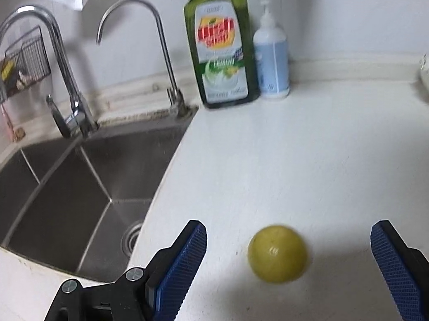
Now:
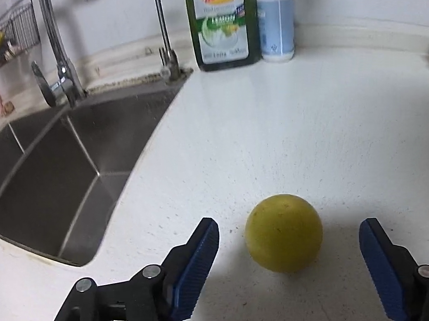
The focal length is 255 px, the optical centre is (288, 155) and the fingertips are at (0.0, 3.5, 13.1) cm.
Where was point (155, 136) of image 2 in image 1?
[168, 171]
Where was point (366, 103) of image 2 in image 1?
[357, 132]
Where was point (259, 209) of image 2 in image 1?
[260, 232]
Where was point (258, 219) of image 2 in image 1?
[259, 239]
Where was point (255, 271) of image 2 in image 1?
[257, 284]
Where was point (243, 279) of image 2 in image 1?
[248, 290]
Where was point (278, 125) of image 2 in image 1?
[276, 160]
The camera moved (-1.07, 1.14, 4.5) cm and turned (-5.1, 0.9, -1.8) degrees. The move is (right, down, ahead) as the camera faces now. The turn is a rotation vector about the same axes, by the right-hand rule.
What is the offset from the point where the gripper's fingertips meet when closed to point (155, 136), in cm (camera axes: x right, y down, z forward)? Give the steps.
Match in image 1: (168, 171)
Lens distortion: too large to triangulate
Estimated depth ≈ 27.0 cm
Right of the camera ≈ -15.7 cm
Down from the camera ≈ -2.3 cm
From the fingertips = (right, down, depth) − fingertips = (-15.7, -2.3, 27.0) − (0.0, 3.5, 13.1) = (-15.7, -5.8, 13.9) cm
Would closing now pinch that exact spot? no
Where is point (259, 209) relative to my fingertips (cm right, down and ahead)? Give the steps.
Match in image 1: (260, 232)
Lens distortion: small
With the camera's turn undone = (260, 232) rotated by (5.1, -0.9, 1.8) degrees = (255, 207)
Shift in x = 255 − 259 = -4 px, too small to triangulate
Estimated depth ≈ 14.2 cm
Right of the camera = (x − centre x) × depth / focal length = (259 − 288) × 14.2 / 255 = -1.6 cm
Down from the camera = (y − centre y) × depth / focal length = (209 − 155) × 14.2 / 255 = 3.0 cm
From the fingertips = (right, down, depth) − fingertips = (-1.6, 3.0, 14.2) − (0.0, 3.5, 13.1) = (-1.6, -0.5, 1.1) cm
Would closing now pinch that exact spot? maybe
